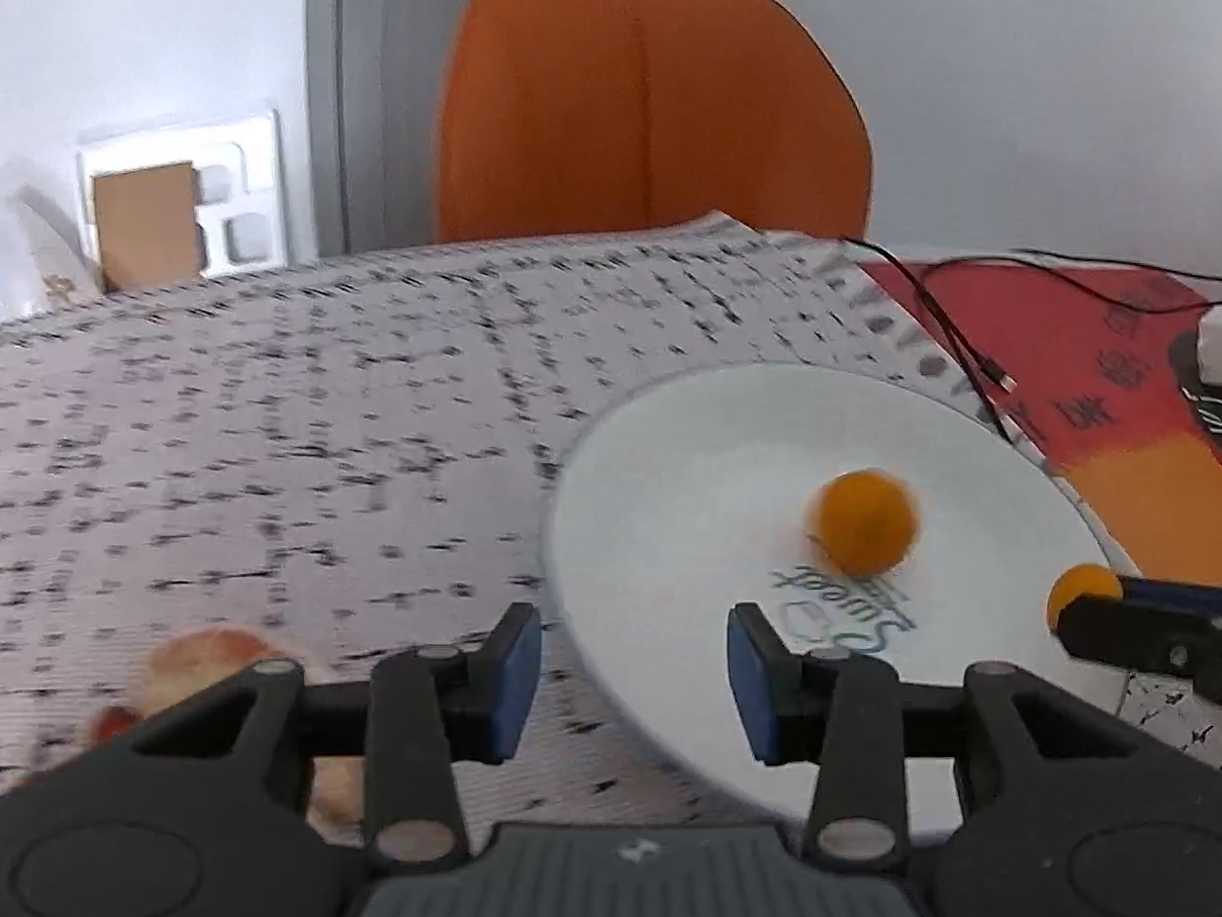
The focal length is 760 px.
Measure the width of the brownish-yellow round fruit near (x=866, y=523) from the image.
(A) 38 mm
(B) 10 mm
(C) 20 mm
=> A
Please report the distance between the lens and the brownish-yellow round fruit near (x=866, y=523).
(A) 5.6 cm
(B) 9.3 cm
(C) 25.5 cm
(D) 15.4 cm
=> C
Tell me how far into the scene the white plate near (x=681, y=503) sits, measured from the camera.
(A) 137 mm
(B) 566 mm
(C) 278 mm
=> C
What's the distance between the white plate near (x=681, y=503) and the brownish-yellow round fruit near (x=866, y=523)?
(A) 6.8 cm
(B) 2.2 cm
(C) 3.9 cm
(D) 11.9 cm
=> A
